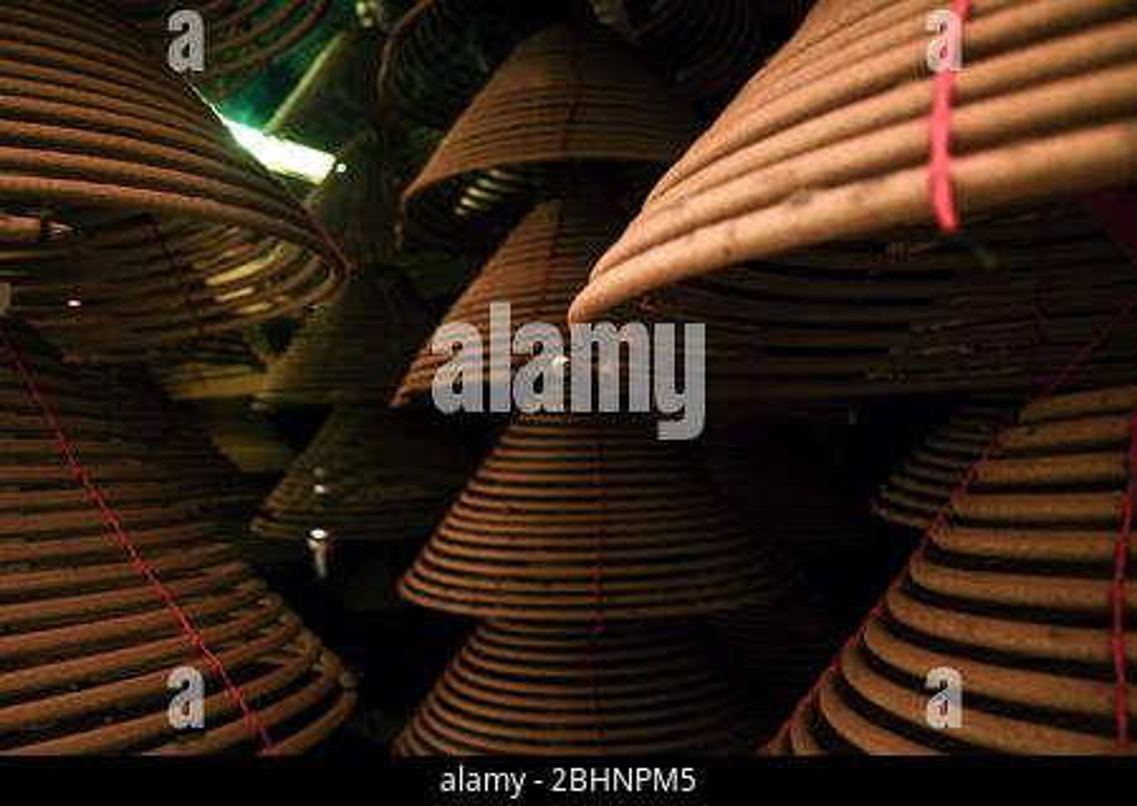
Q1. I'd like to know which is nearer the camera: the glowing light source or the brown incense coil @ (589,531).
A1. The brown incense coil.

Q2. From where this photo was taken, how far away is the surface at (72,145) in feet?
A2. 5 feet.

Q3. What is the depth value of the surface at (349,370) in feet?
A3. 10 feet.

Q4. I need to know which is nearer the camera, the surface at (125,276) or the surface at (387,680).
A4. The surface at (125,276).

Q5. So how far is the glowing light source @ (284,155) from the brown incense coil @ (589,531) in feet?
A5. 6 feet.

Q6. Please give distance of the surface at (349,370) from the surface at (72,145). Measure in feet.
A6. 6 feet.

